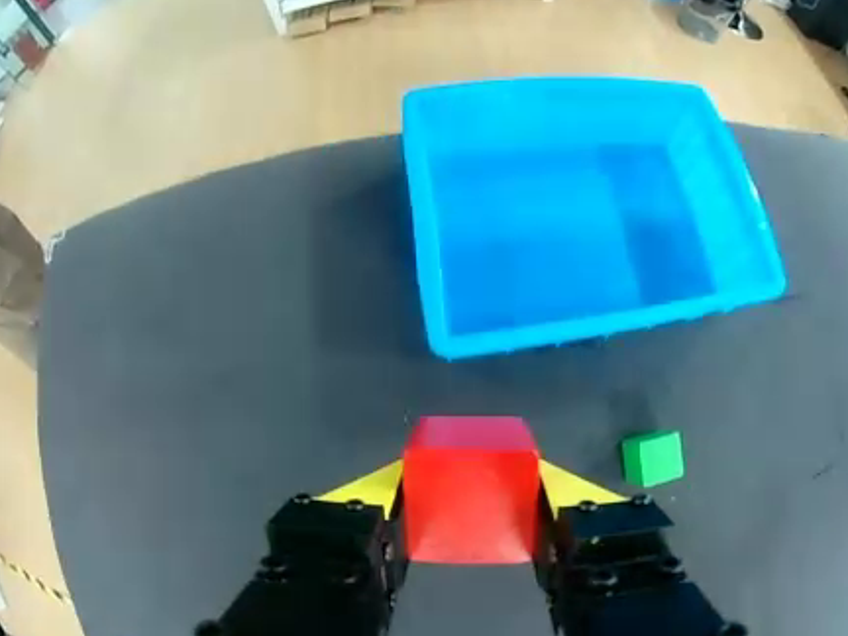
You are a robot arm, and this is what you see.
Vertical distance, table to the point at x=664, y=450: 1.1in
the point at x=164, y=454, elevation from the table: 0.0in
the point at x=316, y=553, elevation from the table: 7.2in
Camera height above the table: 10.4in
